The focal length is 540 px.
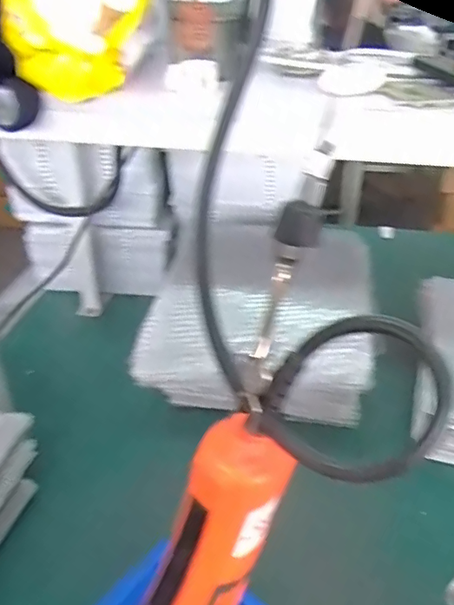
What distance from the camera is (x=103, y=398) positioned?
0.77 m

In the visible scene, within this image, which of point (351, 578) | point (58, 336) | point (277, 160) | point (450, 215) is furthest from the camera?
point (450, 215)

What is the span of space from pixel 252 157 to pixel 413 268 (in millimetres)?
532

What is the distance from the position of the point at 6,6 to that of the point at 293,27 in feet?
1.56

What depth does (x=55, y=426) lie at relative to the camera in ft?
2.50

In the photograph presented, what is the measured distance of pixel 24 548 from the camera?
0.79m

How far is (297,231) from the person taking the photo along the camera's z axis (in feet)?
0.57

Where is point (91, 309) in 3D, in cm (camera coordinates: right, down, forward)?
(-25.1, 1.3, 102.3)

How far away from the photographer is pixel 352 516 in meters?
0.66

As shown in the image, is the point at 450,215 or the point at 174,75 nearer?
the point at 174,75

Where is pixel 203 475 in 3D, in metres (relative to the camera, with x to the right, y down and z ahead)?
(-0.009, 0.066, 0.210)

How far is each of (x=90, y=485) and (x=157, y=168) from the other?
0.51 m

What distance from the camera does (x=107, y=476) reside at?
0.82m

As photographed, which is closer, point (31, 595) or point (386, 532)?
point (386, 532)

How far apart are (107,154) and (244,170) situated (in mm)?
237

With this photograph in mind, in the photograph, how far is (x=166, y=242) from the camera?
3.218 feet

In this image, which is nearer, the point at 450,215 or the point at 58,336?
the point at 58,336

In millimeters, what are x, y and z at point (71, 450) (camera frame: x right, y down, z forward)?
(-220, 209, 785)

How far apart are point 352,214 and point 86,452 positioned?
2.07 m

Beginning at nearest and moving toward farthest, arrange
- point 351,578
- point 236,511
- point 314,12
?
point 236,511
point 351,578
point 314,12

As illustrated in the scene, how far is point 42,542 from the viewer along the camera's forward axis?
803mm

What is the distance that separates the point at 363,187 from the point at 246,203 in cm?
172.8

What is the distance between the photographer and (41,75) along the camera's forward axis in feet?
1.62
